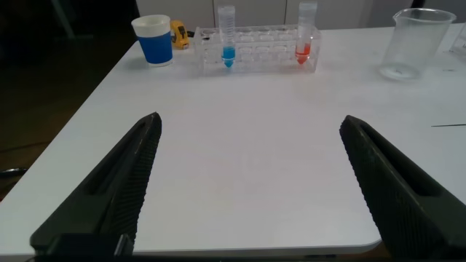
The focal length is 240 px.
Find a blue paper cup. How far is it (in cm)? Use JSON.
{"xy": [151, 25], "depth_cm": 45.5}
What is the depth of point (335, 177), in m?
0.274
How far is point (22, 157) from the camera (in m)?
1.386
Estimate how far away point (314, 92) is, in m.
0.412
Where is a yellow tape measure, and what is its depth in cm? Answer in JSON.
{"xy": [180, 40], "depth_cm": 58.2}
